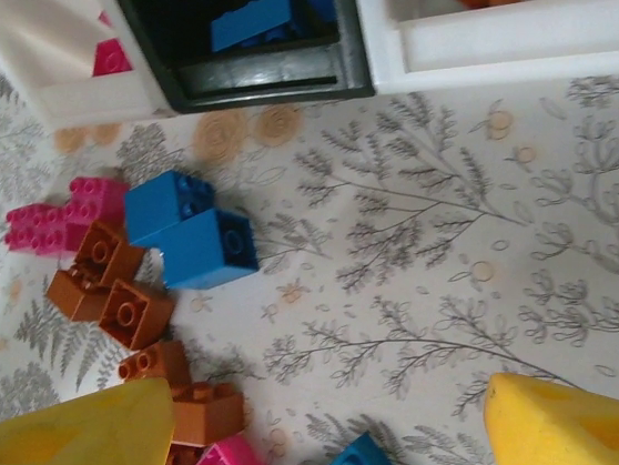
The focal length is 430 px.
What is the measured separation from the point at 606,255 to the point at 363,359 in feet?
0.371

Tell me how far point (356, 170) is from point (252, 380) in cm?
12.4

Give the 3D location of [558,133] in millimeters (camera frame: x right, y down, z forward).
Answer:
(108, -43, 183)

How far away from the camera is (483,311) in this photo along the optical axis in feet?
0.609

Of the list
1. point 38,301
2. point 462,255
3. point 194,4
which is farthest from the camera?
point 38,301

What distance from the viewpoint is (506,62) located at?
0.164 meters

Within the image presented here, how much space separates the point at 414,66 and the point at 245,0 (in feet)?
0.476

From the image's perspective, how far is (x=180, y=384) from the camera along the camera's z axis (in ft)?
0.790

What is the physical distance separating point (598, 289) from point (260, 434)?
0.173 m

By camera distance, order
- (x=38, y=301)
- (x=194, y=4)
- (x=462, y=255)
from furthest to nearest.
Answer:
(x=38, y=301) → (x=194, y=4) → (x=462, y=255)

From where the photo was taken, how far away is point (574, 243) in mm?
174

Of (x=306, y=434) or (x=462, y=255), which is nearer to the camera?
(x=462, y=255)

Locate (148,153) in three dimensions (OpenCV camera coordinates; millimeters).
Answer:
(-109, -53, 296)

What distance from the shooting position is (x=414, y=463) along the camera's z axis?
0.619ft

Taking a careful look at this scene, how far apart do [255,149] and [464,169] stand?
0.119 m

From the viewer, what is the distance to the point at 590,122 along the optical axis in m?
0.177

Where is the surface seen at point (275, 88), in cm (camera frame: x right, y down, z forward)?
(-1.6, -7.1, 21.2)

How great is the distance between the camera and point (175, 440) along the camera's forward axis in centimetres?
21.0

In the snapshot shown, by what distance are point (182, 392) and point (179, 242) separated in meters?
0.078

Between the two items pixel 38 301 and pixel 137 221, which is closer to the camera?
pixel 137 221

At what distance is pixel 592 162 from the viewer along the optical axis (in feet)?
0.573

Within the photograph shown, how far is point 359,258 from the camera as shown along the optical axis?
0.216 m

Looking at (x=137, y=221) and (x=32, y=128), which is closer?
(x=137, y=221)
